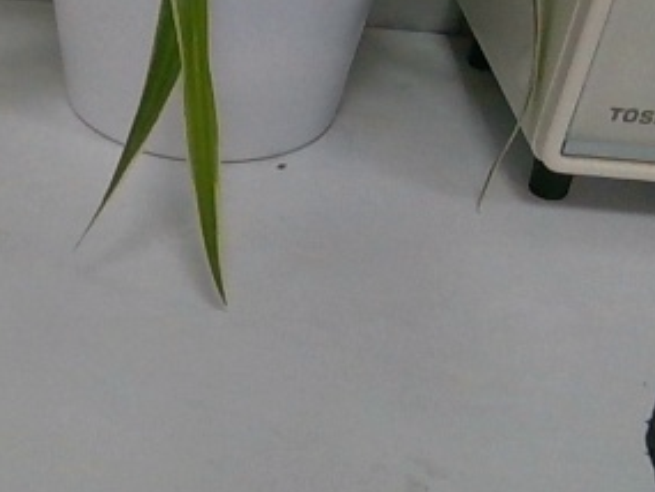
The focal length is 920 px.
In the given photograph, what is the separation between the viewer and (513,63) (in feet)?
1.427

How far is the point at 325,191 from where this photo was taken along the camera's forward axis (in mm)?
412

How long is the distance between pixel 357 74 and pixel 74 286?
24.7 cm

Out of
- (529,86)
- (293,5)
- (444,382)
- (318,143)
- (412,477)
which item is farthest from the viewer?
(318,143)

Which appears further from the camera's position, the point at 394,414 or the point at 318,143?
the point at 318,143

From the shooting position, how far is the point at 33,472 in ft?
0.838

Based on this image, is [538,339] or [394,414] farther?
[538,339]

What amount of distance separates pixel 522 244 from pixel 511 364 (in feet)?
0.262

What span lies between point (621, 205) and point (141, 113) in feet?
0.802

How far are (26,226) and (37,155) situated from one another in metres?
0.059

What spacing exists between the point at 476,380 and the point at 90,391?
130 mm

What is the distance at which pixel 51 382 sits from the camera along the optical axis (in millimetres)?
287

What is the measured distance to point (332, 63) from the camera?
1.358 feet

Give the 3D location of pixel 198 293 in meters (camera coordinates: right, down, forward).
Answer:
(-0.048, 0.017, 0.337)

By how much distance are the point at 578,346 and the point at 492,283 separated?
0.134ft

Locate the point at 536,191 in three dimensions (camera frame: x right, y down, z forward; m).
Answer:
(0.092, -0.024, 0.431)

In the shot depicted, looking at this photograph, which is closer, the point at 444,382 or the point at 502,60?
the point at 444,382

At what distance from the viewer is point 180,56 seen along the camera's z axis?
0.911 feet

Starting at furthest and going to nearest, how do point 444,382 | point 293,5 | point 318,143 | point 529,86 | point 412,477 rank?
point 318,143
point 529,86
point 293,5
point 444,382
point 412,477

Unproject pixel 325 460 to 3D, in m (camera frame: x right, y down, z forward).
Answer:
(-0.001, 0.064, 0.279)

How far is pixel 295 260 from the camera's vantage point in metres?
0.364

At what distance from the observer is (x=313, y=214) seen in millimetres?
394

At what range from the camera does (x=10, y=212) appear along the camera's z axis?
14.22 inches
